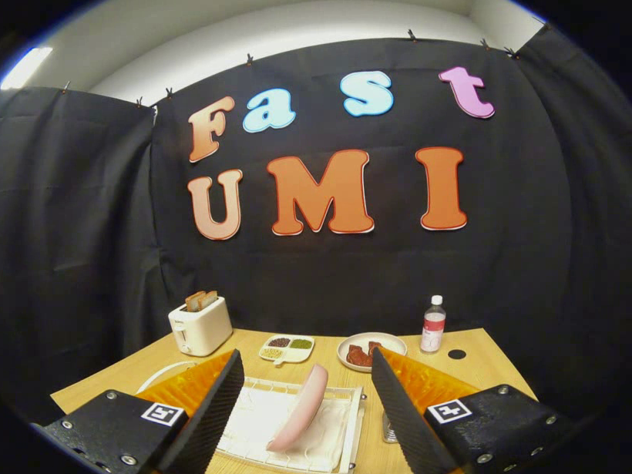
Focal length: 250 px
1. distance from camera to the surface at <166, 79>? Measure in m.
About 1.135 meters.
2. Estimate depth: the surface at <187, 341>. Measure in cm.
58.0 centimeters from the camera.
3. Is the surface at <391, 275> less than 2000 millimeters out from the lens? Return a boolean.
True
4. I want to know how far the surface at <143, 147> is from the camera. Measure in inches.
Its depth is about 39.8 inches.
